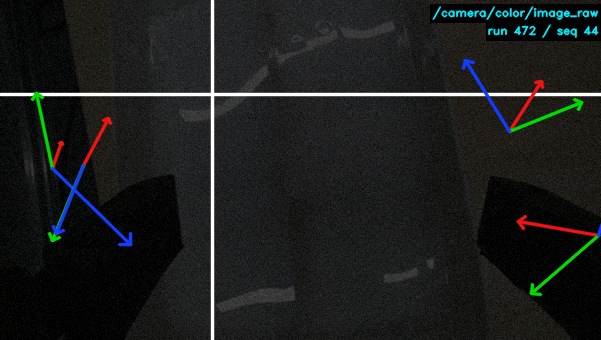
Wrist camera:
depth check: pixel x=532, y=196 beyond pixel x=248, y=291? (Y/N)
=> N
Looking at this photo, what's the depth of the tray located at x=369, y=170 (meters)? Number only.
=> 0.177
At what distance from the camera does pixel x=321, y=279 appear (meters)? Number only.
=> 0.174
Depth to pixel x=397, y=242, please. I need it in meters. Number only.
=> 0.171
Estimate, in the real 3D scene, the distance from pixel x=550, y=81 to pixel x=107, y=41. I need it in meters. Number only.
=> 0.275
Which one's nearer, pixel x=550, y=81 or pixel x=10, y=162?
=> pixel x=550, y=81
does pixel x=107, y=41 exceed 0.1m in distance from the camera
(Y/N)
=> Y
